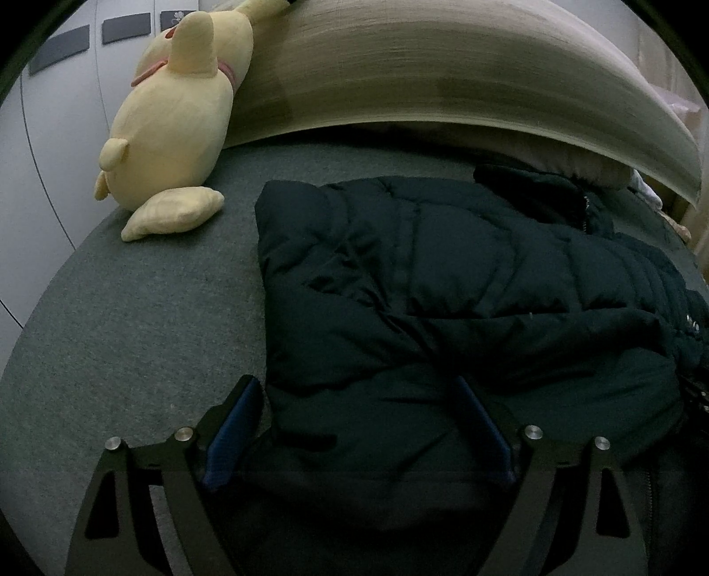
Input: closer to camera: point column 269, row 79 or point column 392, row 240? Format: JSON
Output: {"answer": "point column 392, row 240"}
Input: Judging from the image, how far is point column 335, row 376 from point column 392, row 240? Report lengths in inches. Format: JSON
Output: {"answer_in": 2.9}
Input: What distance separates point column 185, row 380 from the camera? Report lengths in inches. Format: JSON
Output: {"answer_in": 5.0}
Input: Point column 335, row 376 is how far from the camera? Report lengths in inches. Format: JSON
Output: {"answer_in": 4.1}
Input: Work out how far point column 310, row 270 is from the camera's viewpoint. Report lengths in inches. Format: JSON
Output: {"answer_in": 5.0}
